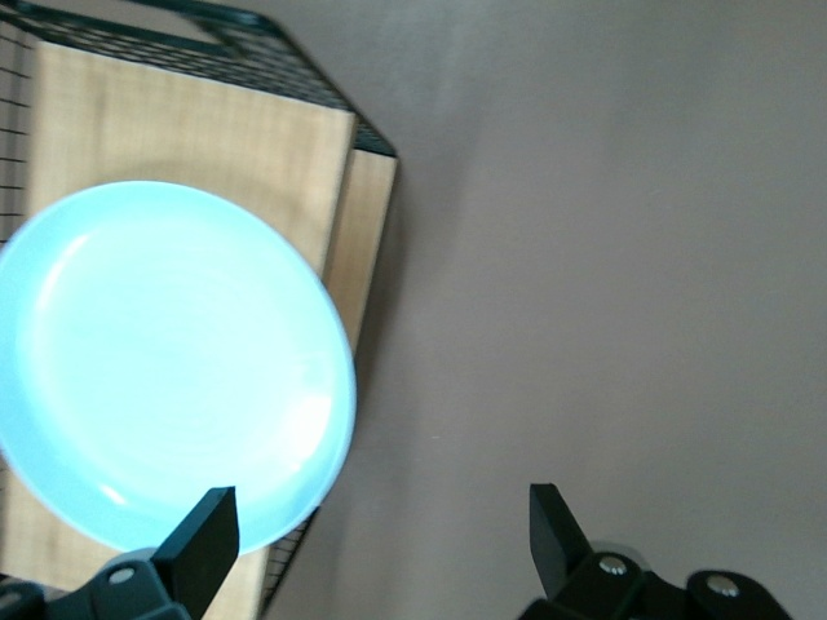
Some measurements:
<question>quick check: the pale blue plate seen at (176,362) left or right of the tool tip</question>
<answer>Left</answer>
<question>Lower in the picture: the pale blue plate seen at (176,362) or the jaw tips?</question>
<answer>The jaw tips</answer>
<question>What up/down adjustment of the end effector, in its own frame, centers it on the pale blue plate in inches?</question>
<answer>Up by 1.0 in</answer>
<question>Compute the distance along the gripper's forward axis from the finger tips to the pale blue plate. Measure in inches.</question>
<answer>Around 3.3 in</answer>
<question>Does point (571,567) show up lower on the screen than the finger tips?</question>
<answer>Yes</answer>
